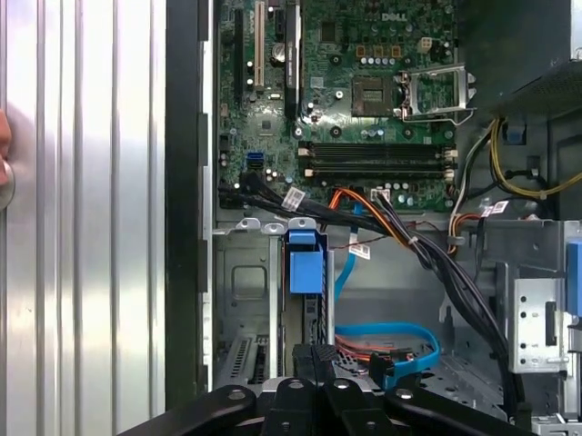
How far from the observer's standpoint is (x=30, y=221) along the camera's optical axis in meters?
0.381

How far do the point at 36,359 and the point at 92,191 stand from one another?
0.618 ft

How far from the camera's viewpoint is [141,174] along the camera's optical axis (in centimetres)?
38.6

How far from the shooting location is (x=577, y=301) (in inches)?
8.74

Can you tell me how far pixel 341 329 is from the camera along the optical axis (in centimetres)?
28.4

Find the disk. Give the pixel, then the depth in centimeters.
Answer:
[305, 263], 23.0 centimeters

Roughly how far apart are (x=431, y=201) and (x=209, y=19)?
272mm

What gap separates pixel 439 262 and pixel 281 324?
0.510 feet

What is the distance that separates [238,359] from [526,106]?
0.344 meters

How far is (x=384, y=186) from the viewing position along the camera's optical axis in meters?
0.367

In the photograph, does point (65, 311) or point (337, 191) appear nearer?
point (337, 191)

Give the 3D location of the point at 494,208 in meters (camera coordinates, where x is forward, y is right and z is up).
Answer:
(0.306, 0.175, 0.013)

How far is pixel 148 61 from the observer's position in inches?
15.31

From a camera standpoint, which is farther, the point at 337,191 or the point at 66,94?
the point at 66,94

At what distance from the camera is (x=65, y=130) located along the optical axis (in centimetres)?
38.5

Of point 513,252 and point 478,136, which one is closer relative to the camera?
point 513,252

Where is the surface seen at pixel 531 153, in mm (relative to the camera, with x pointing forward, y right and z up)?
(388, 263, 77)

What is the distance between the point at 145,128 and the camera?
38.7 centimetres
